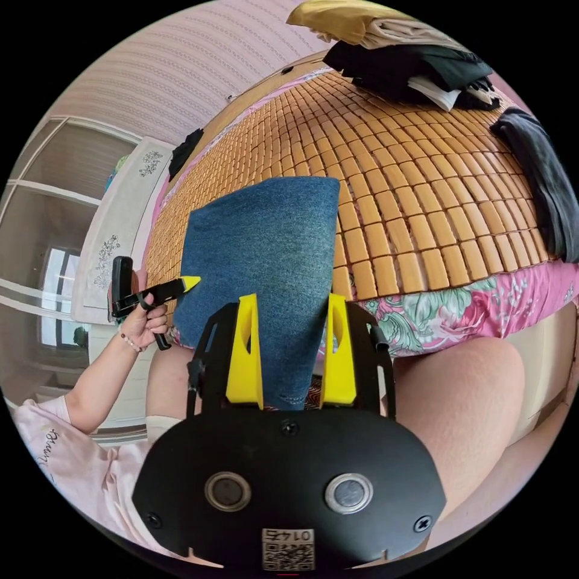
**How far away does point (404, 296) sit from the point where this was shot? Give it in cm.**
14.2 cm

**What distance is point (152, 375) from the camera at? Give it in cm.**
34.3 cm

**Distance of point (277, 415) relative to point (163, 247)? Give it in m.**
0.871 m

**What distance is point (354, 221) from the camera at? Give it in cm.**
17.8 cm

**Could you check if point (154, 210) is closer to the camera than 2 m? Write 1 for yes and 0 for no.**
1

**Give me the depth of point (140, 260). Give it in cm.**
98.6 cm

